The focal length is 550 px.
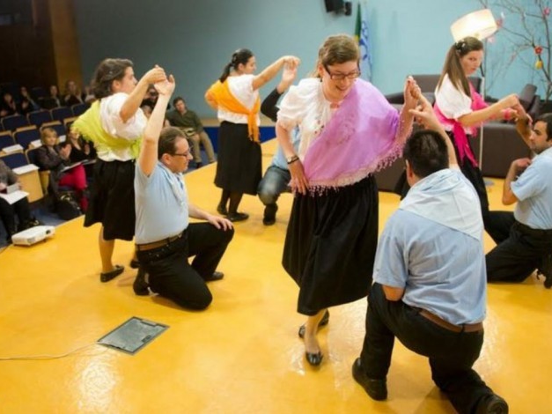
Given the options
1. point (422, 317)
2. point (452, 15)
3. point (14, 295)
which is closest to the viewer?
point (422, 317)

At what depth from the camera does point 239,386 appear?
2.32m

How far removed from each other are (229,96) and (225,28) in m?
6.02

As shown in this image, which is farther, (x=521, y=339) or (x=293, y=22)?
(x=293, y=22)

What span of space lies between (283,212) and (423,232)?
2.85 meters

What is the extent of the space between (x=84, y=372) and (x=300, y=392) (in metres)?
0.99

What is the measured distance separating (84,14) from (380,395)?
10250 mm

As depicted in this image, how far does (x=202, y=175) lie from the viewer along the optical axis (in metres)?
5.82

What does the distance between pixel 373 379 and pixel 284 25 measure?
25.8 feet

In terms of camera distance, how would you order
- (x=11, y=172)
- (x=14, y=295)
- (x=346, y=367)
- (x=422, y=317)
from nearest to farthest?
(x=422, y=317) → (x=346, y=367) → (x=14, y=295) → (x=11, y=172)

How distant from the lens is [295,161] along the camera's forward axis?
7.19 feet

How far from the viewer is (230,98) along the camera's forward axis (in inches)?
161

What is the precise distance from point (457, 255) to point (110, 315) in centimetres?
194

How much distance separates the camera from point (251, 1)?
30.6 feet

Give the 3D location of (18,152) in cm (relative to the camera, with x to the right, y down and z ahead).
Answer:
(-245, -52, 513)

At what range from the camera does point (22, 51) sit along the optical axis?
33.0ft

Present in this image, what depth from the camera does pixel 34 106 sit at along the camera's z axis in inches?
319

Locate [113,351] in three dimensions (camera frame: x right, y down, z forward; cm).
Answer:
(-79, 69, 261)

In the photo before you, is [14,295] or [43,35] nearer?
[14,295]

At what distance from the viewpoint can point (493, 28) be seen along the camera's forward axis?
4588 millimetres

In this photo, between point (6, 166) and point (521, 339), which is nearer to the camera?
point (521, 339)

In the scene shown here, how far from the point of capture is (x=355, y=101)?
81.6 inches

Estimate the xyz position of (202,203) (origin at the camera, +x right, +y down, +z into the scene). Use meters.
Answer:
(-0.66, -0.04, 4.88)
